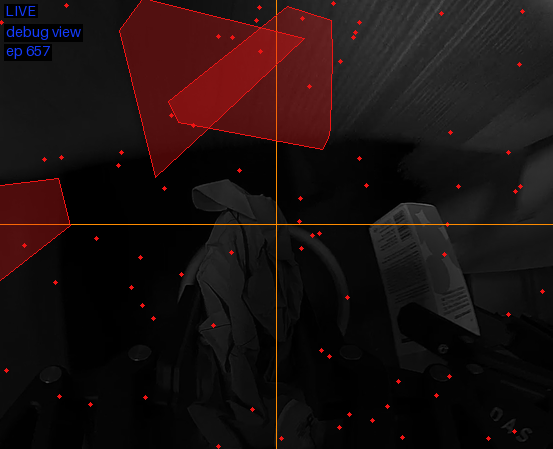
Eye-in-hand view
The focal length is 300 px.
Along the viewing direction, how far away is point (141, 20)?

The depth of point (141, 20) is 7.3 cm.

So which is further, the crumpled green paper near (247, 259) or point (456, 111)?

Of the pair the crumpled green paper near (247, 259) and point (456, 111), the one farther out is point (456, 111).

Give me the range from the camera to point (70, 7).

The estimated depth of point (70, 7) from the camera is 5.8 cm.

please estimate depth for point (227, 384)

Point (227, 384) is at a depth of 9.0 cm.

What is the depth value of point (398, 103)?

The depth at point (398, 103) is 14.1 cm.

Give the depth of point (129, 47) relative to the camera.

Measured from the camera, point (129, 47) is 8.2 cm away.

